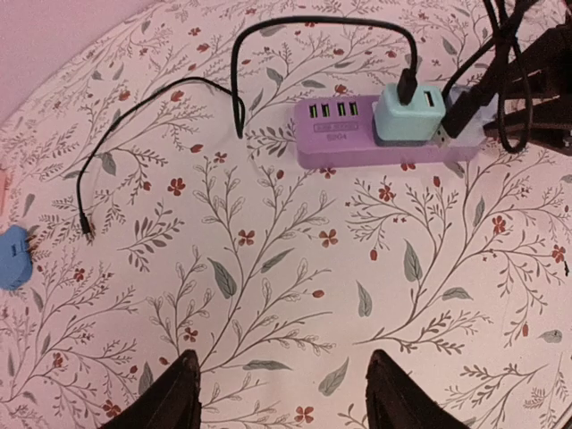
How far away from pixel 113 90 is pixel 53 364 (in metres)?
0.309

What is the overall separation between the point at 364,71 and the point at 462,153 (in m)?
0.126

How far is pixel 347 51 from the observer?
283 mm

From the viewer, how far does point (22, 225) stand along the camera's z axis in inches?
10.46

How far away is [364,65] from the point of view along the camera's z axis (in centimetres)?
27.4

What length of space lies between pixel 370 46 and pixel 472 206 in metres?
0.192

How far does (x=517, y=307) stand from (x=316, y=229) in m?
0.179

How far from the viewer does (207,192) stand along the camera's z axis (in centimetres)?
24.8

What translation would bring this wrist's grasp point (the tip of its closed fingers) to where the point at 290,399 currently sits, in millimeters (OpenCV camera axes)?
(5, 83, 97)

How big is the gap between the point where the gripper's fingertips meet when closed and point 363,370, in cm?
12.8

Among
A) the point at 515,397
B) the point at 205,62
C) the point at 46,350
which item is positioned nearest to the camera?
the point at 515,397

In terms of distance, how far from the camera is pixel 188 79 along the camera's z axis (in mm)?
294

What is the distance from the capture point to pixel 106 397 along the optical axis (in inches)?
7.84

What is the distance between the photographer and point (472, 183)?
0.224 meters

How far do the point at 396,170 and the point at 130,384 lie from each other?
283mm

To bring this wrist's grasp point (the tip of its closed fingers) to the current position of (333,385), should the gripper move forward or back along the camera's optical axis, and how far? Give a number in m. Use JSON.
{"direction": "forward", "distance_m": 0.097}

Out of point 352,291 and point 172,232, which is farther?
point 172,232

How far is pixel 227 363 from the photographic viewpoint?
0.664 feet

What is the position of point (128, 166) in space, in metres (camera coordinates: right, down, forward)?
(-0.149, -0.042, 0.268)

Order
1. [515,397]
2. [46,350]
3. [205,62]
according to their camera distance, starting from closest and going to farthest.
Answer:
[515,397], [46,350], [205,62]

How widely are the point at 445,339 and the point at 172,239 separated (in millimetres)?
227

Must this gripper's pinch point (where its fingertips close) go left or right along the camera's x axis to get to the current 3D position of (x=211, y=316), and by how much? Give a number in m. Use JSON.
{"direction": "left", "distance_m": 0.053}

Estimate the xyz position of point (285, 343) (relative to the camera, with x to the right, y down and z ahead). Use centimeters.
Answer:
(0.2, 9.5, 20.3)

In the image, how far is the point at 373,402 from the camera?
0.280ft

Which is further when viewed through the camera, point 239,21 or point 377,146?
point 239,21

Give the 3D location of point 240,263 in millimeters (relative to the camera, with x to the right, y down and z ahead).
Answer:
(-31, 40, 226)
